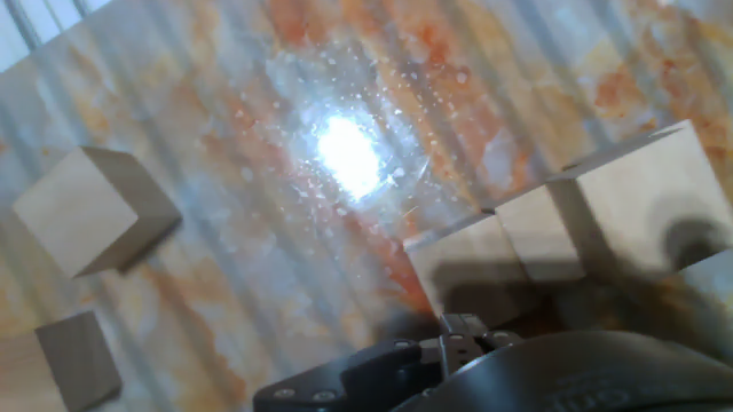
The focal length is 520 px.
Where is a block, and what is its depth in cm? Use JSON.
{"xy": [95, 211], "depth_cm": 31.2}
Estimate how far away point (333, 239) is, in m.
0.368
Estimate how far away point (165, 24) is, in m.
0.372
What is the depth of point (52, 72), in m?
0.376
